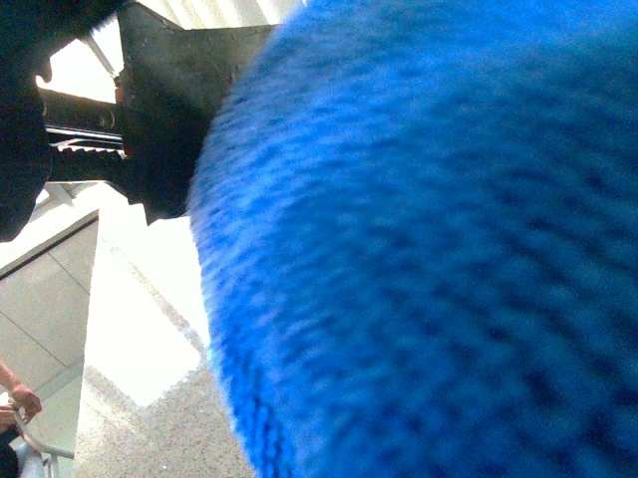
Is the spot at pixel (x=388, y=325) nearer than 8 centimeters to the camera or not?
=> Yep.
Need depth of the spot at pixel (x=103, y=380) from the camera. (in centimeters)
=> 72.0 centimeters.
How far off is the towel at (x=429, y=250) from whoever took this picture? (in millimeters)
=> 60 millimeters.
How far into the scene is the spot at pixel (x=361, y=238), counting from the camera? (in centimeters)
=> 6.7 centimeters.
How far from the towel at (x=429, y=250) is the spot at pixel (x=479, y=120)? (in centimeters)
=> 2.3 centimeters.
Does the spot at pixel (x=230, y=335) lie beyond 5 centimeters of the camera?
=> Yep.
